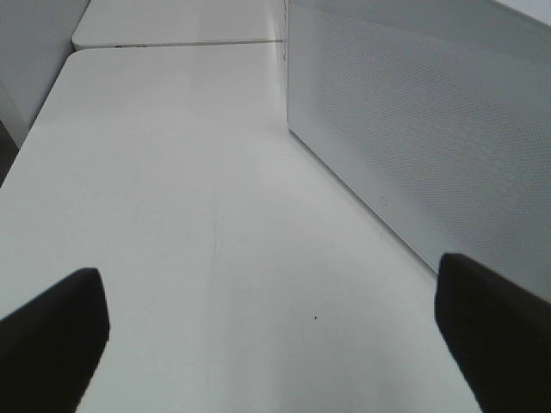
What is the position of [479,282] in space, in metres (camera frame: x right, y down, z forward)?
(0.048, 0.022, 0.099)

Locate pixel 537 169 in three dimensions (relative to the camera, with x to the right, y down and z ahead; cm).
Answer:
(16.4, -1.2, 26.6)

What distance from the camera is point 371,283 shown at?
1.309 ft

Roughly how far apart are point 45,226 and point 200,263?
175 millimetres

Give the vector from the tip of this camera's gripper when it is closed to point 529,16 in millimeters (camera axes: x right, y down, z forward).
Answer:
(139, -125, 112)

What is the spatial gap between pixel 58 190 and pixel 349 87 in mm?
342

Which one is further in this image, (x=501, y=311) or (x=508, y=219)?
(x=508, y=219)

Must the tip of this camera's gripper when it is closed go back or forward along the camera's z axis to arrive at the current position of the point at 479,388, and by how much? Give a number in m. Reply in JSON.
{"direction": "back", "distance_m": 0.018}

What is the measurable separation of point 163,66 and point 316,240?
38.9 centimetres

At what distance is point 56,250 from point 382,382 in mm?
331

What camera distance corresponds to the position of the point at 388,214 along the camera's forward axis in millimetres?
430

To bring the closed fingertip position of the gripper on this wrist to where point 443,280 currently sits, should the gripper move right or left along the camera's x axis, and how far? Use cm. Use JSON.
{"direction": "right", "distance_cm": 4.6}

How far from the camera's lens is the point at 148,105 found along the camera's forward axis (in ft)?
1.931

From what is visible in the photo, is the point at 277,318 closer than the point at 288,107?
Yes

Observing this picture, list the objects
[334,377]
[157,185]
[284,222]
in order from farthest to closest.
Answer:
[157,185]
[284,222]
[334,377]

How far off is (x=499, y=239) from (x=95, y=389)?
333 millimetres

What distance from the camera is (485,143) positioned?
11.49 inches

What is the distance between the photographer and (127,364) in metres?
0.354

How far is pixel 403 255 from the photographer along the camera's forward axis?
1.373 feet

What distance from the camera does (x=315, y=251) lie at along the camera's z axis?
16.67 inches

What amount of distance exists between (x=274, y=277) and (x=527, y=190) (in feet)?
0.734

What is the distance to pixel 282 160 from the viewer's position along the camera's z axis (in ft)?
1.678

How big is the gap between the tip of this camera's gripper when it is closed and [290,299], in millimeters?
278

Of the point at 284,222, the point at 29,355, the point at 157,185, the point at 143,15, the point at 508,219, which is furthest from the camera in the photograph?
the point at 143,15

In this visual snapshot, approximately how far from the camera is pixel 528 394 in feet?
0.274

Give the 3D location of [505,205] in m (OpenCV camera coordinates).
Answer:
(0.161, 0.012, 0.299)

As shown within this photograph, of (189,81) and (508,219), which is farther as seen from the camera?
(189,81)
